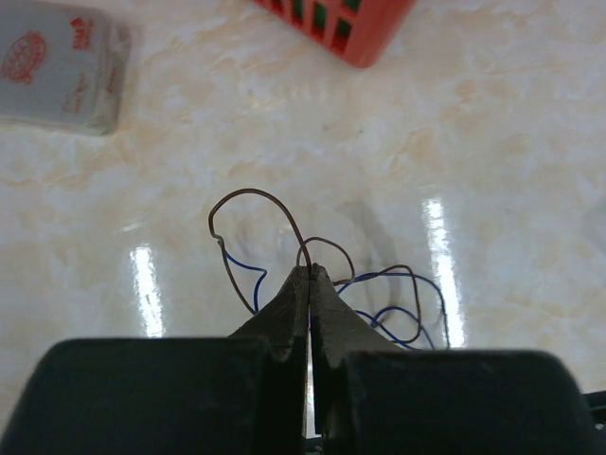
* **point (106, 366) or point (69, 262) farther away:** point (69, 262)
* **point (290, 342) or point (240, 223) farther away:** point (240, 223)
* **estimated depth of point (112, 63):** 22.2 centimeters
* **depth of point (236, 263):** 23.8 centimeters
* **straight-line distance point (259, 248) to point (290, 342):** 16.5 centimeters
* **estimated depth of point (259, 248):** 23.8 centimeters
